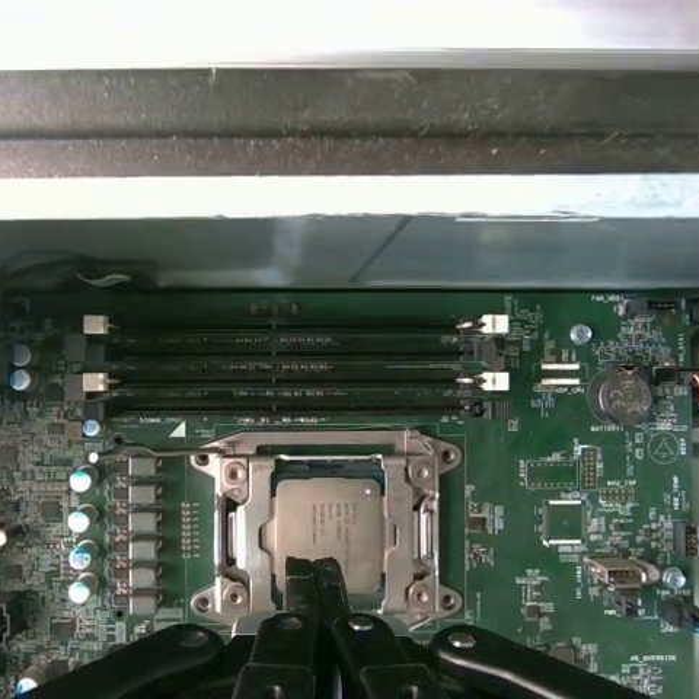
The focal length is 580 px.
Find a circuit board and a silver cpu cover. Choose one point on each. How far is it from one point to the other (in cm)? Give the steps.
Circuit board: at (558, 392), depth ≈ 22.2 cm
Silver cpu cover: at (380, 530), depth ≈ 21.2 cm
Gap across the image ≈ 8.7 cm
Depth gap = 22.2 - 21.2 = 1.0 cm
Distance = √(gap across the image² + depth gap²) = √(8.7² + 1.0²) = 8.8 cm
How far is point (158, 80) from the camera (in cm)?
7.1
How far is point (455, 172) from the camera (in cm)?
7.3
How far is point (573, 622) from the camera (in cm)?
22.0
